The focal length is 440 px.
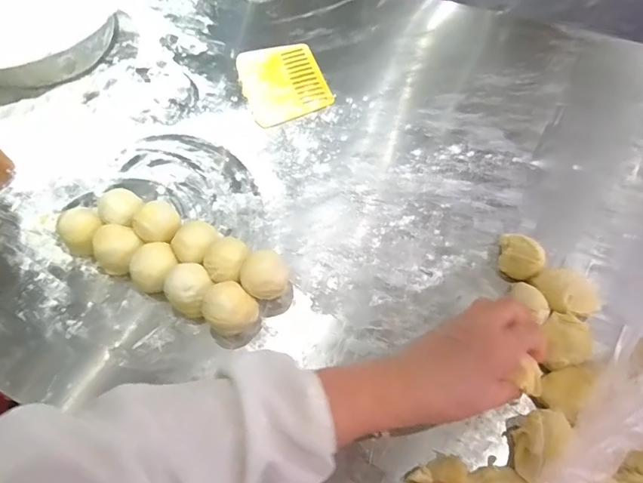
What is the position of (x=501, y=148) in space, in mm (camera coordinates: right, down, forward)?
(234, -121, 568)

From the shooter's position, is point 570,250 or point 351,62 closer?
point 570,250

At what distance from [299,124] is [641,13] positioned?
2.097 metres

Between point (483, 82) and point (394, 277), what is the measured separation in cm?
35.3

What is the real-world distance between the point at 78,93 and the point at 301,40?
35.1cm

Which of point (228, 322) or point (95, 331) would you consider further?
point (95, 331)

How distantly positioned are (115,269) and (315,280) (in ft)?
0.715

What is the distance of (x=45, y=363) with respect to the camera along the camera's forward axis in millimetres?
442

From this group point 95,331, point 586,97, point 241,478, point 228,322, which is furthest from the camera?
point 586,97

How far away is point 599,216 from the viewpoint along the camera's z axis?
0.508m

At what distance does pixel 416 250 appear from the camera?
493 mm

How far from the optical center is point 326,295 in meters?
0.469

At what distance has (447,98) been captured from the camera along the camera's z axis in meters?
0.623

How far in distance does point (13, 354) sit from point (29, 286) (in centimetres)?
7.7

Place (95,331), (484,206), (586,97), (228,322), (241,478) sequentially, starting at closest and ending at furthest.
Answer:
(241,478), (228,322), (95,331), (484,206), (586,97)

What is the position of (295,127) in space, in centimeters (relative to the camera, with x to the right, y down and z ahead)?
(-3.6, -15.7, 59.7)

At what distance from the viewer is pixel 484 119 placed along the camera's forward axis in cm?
60.1

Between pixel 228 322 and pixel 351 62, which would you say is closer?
pixel 228 322

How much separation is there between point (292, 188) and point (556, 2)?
212.3cm

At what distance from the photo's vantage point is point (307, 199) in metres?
0.535

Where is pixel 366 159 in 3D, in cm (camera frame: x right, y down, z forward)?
(5.8, -10.6, 56.4)

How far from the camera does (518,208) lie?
519 millimetres

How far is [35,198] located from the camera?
55.7 centimetres
